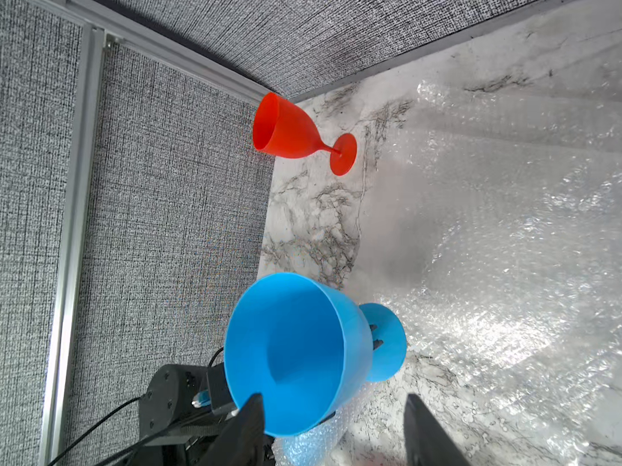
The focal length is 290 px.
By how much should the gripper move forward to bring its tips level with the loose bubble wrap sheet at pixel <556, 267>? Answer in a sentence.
Moving straight along its axis, the tool tip reaches the level of the loose bubble wrap sheet at pixel <556, 267> after 19.1 cm.
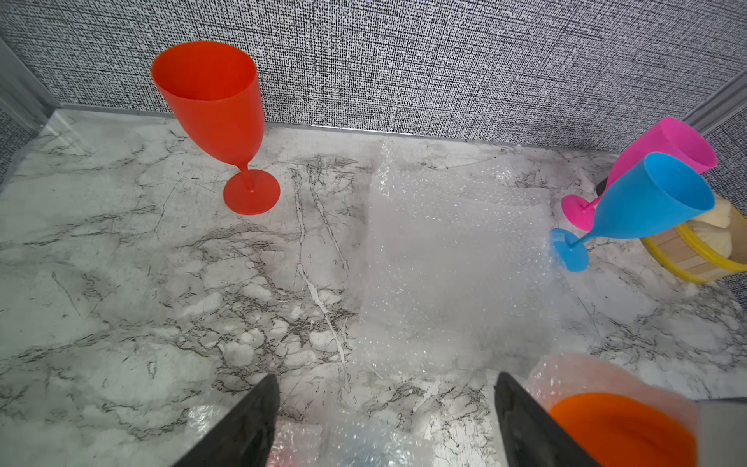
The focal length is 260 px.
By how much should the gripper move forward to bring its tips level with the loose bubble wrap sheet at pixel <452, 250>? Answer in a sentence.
Moving straight along its axis, the tool tip reaches the level of the loose bubble wrap sheet at pixel <452, 250> after 27.8 cm.
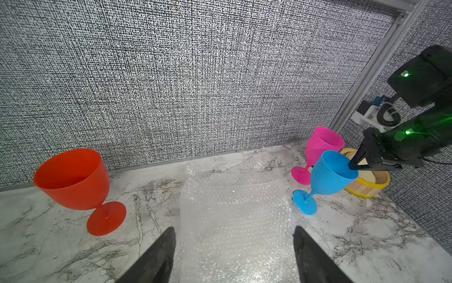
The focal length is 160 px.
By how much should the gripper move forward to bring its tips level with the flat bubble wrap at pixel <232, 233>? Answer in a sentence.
Moving straight along its axis, the tool tip reaches the level of the flat bubble wrap at pixel <232, 233> after 18.5 cm.
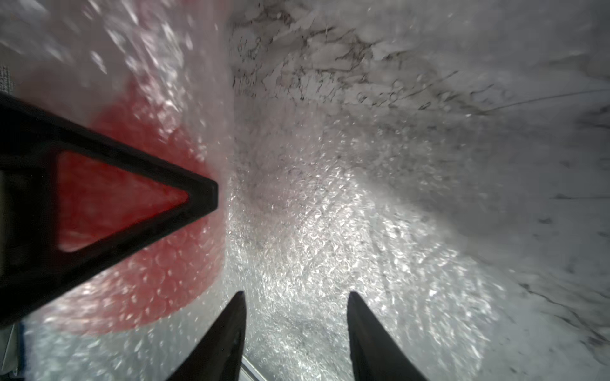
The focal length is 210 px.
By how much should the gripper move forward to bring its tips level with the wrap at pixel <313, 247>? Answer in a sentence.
Moving straight along its axis, the tool tip reaches the level of the wrap at pixel <313, 247> after 8.8 cm.
